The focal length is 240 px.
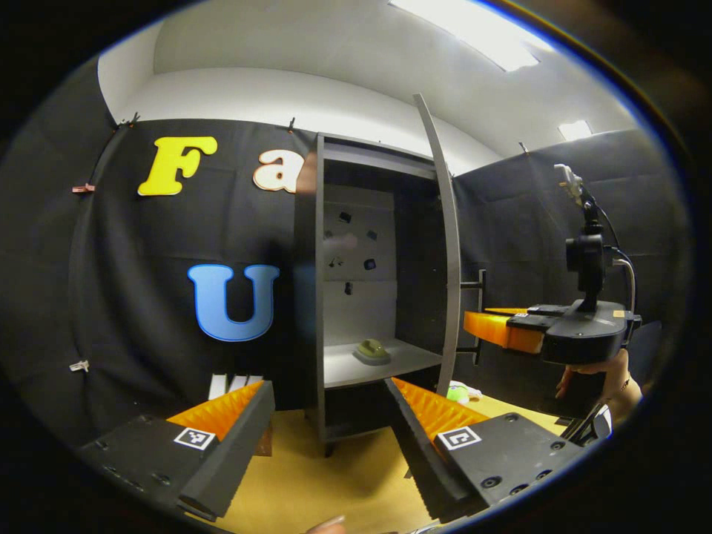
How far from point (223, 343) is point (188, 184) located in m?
0.670

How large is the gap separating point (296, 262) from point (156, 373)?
696mm

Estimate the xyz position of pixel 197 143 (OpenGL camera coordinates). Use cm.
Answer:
(-61.0, 57.3, -66.8)

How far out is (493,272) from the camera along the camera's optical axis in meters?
1.110

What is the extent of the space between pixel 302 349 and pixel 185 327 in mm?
435

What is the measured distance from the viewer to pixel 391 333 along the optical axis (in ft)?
2.783

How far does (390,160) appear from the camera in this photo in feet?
1.858

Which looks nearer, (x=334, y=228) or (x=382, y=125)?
(x=334, y=228)

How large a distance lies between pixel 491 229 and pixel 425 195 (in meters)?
0.683

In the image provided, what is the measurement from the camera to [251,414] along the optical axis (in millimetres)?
93

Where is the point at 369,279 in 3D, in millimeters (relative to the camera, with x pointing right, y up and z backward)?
(49, -51, -826)

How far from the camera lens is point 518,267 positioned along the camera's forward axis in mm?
994

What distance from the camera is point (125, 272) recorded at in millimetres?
513

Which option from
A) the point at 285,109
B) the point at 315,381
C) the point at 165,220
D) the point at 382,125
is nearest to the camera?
the point at 315,381

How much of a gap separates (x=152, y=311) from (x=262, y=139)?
89.5 centimetres

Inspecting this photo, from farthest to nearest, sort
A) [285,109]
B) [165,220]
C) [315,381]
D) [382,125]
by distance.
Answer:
[382,125]
[285,109]
[165,220]
[315,381]

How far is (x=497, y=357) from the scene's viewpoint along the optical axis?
102.5cm

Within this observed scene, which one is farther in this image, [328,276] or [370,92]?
[370,92]

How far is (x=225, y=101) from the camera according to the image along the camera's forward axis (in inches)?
30.13

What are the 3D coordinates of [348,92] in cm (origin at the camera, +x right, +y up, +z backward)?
(0.5, 139.7, -124.3)

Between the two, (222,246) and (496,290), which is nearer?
(222,246)

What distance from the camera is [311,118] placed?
1.013 m

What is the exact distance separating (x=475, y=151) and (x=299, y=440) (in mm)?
2744
